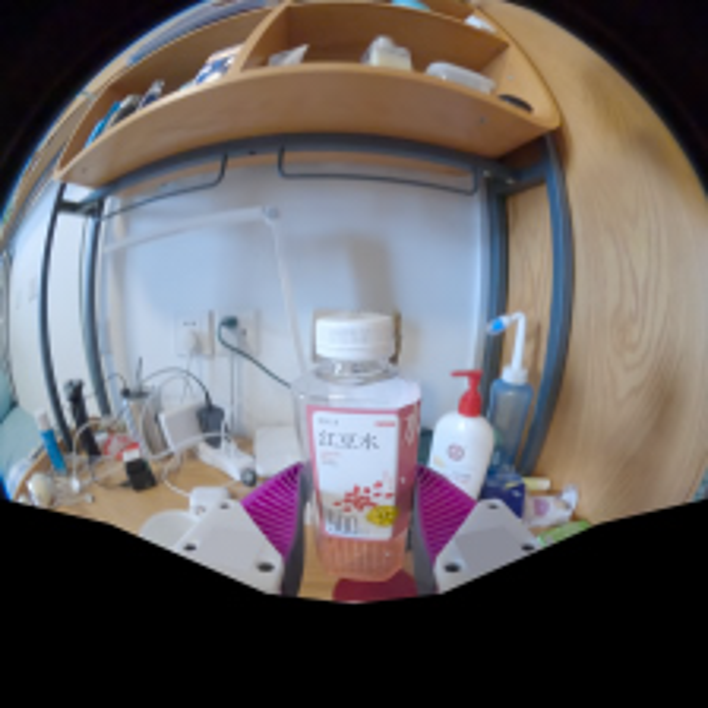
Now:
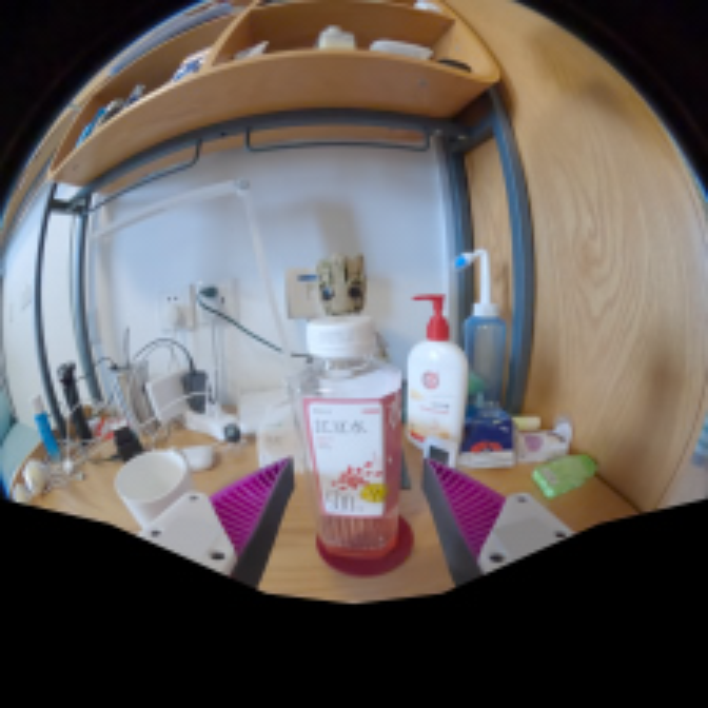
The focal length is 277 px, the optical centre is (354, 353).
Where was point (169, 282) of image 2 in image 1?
[187, 306]
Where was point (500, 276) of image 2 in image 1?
[532, 336]
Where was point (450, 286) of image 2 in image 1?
[478, 336]
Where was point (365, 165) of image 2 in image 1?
[403, 200]
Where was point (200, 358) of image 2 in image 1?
[217, 391]
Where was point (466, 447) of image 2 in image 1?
hidden
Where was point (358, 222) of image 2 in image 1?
[392, 263]
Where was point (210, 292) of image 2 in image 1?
[231, 323]
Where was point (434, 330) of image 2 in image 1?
[466, 405]
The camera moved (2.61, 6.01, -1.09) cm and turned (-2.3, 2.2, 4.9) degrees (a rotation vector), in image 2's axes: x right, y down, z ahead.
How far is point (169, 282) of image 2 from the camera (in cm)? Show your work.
In image 1: (187, 306)
Lens distortion: too large to triangulate
Depth ≈ 43.2 cm
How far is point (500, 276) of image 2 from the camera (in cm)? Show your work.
In image 1: (532, 336)
Lens distortion: too large to triangulate
Depth ≈ 39.9 cm
